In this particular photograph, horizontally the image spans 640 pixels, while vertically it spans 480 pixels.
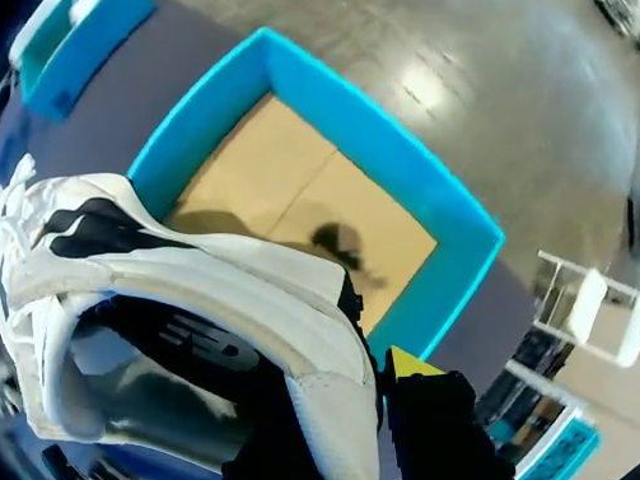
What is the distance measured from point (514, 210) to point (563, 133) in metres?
0.949

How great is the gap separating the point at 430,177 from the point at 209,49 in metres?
0.426

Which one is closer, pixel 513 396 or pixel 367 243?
pixel 367 243

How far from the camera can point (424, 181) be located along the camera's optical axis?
0.937 feet

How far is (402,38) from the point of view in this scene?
117.3 centimetres

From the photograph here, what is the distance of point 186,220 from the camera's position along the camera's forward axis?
0.360 meters

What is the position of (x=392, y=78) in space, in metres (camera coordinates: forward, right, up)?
(1.181, 0.339, 0.852)

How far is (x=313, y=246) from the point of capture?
379 mm

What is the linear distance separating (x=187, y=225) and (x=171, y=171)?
9.2 centimetres

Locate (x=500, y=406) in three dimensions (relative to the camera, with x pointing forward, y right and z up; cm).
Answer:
(91.7, 86.0, -84.6)

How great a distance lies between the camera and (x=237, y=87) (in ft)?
0.927

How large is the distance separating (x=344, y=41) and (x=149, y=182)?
4.489 ft

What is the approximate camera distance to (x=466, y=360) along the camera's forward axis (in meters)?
0.414

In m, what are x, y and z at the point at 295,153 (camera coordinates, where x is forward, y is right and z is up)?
(0.368, -0.037, 0.122)

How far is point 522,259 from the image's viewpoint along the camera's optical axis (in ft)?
4.156

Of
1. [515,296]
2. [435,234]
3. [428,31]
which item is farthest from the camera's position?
[428,31]

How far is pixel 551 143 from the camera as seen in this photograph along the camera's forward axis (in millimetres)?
1273

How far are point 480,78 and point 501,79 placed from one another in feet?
0.690

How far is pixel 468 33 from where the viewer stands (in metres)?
1.200

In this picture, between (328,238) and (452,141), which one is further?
(452,141)

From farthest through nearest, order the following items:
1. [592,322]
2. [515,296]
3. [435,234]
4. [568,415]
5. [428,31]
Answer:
[428,31], [592,322], [568,415], [515,296], [435,234]

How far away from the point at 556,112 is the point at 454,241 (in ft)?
6.839

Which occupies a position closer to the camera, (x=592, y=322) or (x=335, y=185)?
(x=335, y=185)
